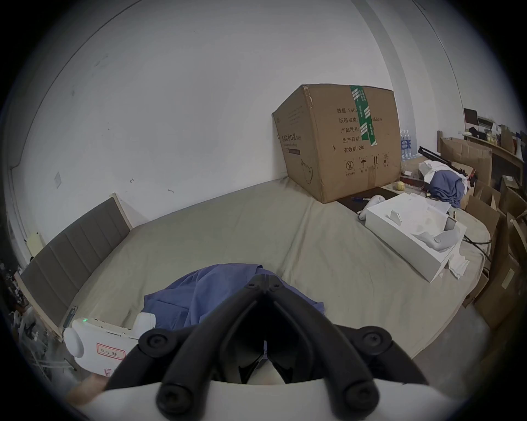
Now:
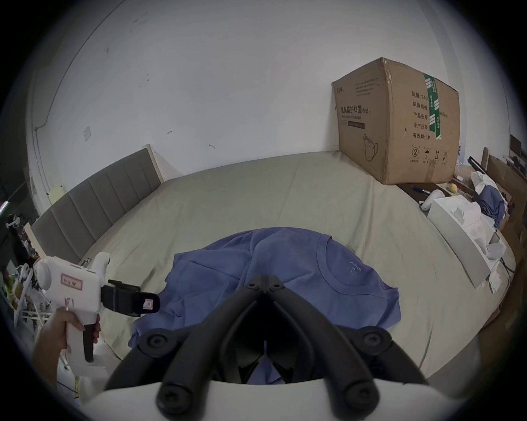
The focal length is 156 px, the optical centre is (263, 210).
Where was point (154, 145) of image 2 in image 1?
[120, 194]
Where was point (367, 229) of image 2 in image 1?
[297, 252]
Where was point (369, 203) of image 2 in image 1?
[304, 226]
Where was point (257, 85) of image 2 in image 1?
[204, 129]
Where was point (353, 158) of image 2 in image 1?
[298, 182]
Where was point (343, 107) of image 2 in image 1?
[283, 136]
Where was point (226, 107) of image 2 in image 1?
[179, 153]
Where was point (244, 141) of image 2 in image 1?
[199, 182]
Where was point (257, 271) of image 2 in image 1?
[199, 301]
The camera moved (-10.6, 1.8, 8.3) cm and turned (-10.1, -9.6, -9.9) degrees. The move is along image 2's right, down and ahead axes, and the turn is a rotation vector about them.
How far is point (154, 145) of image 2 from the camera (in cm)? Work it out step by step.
Same point in image 1: (120, 194)
Lens distortion: too large to triangulate
Depth ≈ 107.7 cm
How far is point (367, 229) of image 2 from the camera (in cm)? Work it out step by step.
Same point in image 1: (297, 252)
Lens distortion: too large to triangulate
Depth ≈ 32.8 cm
